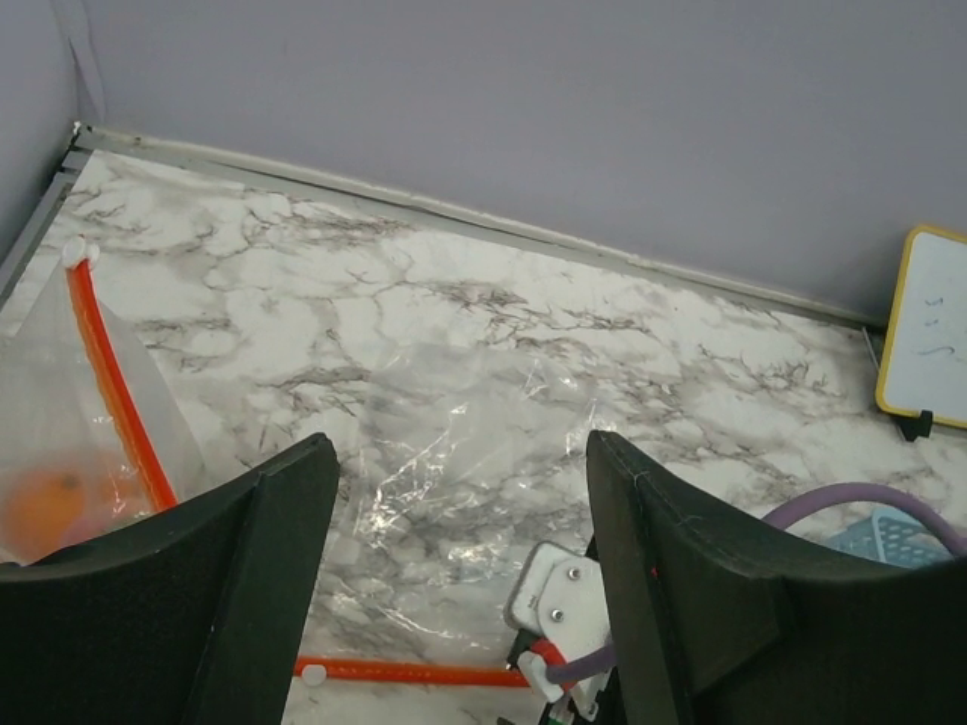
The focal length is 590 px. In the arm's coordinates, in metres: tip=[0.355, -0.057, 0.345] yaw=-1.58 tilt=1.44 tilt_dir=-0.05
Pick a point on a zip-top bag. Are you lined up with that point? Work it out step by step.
Zip-top bag: pixel (499, 399)
Where the gripper would land if lowered vertically: (340, 636)
Error right in the picture ~ 0.118 m
Error up in the picture ~ 0.207 m
Picture right, in the arm's axes = (cos(yaw), sin(yaw)) = (cos(-1.58), sin(-1.58)) = (-0.009, -1.000)
Picture up, in the arm's axes = (-sin(yaw), cos(yaw)) = (1.000, -0.009)
Move = error right * picture right + error up * picture up = 0.118 * (-0.009, -1.000) + 0.207 * (1.000, -0.009) = (0.206, -0.120) m
Goal = tip + move = (0.355, -0.057) + (0.206, -0.120) = (0.561, -0.177) m
Distance to move = sqrt(0.206**2 + (-0.120)**2) = 0.238 m
Lined up (within 0.02 m)? 0.238 >= 0.02, so no
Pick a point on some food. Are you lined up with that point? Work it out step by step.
Food: pixel (53, 506)
Where the gripper would land if lowered vertically: (340, 636)
Error right in the picture ~ -0.203 m
Error up in the picture ~ 0.073 m
Picture right, in the arm's axes = (cos(yaw), sin(yaw)) = (cos(-1.58), sin(-1.58)) = (-0.009, -1.000)
Picture up, in the arm's axes = (-sin(yaw), cos(yaw)) = (1.000, -0.009)
Move = error right * picture right + error up * picture up = -0.203 * (-0.009, -1.000) + 0.073 * (1.000, -0.009) = (0.075, 0.202) m
Goal = tip + move = (0.355, -0.057) + (0.075, 0.202) = (0.430, 0.145) m
Distance to move = sqrt(0.075**2 + 0.202**2) = 0.215 m
Lined up (within 0.02 m)? 0.215 >= 0.02, so no
